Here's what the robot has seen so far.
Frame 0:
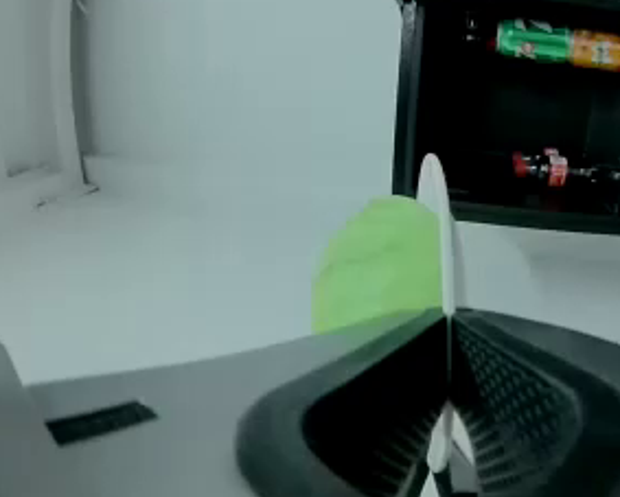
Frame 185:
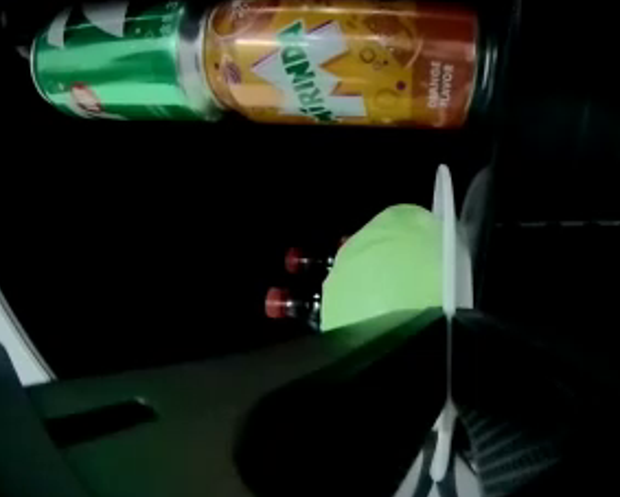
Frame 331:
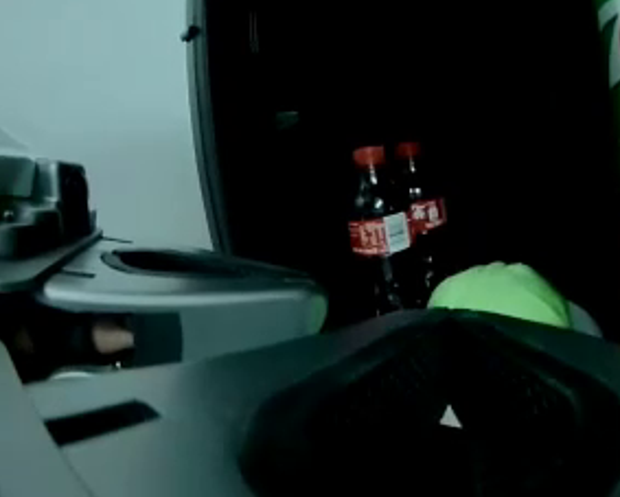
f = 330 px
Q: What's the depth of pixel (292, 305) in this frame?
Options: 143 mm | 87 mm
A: 143 mm
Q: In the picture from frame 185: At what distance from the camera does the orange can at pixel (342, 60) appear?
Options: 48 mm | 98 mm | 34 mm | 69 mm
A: 98 mm
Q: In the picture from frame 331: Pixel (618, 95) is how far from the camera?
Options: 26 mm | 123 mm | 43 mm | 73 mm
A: 73 mm
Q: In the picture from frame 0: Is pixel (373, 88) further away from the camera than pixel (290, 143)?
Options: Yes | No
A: No
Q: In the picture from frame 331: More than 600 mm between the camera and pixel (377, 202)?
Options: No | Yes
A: No
